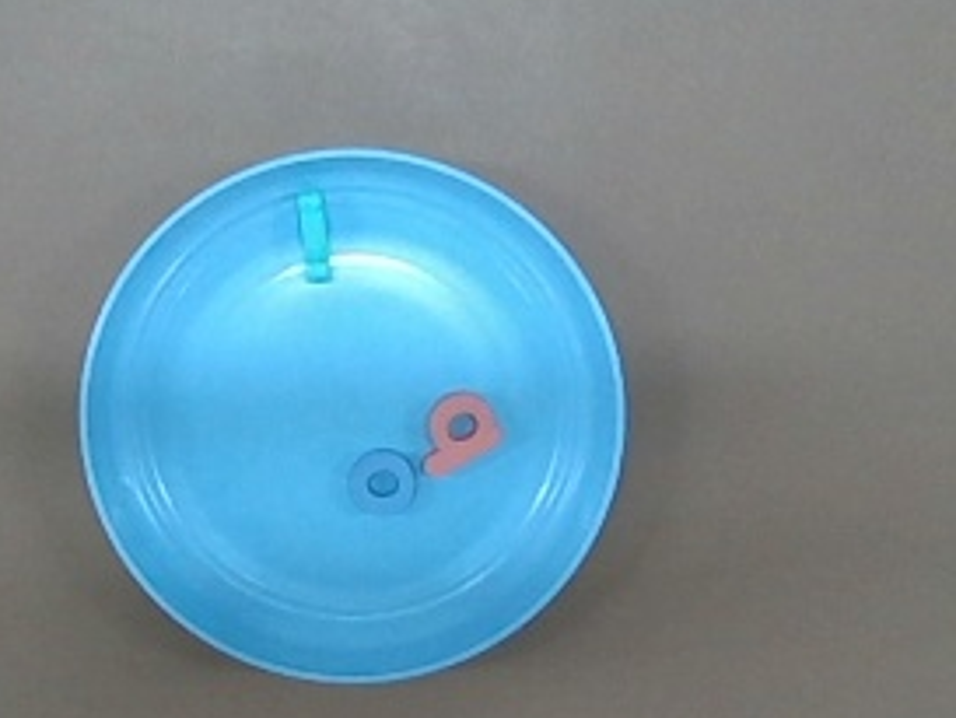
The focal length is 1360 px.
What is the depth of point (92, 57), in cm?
49.7
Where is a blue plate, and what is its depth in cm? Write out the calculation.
Pixel: (348, 380)
Edges: (82, 416), (625, 416)
Span in pixels = 625 - 82 = 543 px
Physical span ≈ 19.8 cm
Depth = focal length × physical span / span in pixels = 1360 × 19.8 / 543 = 49.6 cm
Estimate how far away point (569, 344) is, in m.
0.499
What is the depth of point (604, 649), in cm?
53.2
